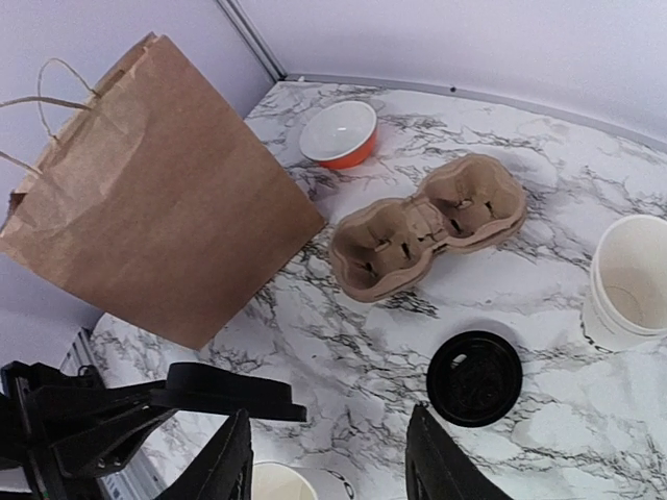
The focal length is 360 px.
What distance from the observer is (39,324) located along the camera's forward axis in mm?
580

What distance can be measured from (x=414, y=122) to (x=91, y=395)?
0.512 meters

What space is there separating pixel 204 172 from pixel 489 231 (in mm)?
282

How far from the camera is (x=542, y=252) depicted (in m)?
0.336

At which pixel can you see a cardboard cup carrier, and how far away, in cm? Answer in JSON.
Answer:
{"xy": [427, 223], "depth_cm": 34.1}

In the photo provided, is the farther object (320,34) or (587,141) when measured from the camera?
(320,34)

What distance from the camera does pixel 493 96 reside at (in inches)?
18.34

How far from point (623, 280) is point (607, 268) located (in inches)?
1.72

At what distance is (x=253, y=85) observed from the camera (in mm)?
776

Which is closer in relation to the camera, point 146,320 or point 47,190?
point 47,190

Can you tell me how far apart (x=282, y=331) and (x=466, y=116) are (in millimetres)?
391

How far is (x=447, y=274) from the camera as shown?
0.375 m

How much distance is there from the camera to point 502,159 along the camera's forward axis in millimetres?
410

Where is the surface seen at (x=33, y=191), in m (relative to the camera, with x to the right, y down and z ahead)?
(-0.255, -0.049, 0.241)

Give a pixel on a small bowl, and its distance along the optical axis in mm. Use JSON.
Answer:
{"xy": [339, 131], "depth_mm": 518}

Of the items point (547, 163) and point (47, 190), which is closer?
point (47, 190)

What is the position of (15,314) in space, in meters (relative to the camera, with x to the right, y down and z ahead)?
(-0.633, 0.136, 0.535)

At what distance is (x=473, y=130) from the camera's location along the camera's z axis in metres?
0.451

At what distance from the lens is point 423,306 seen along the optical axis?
1.213 feet
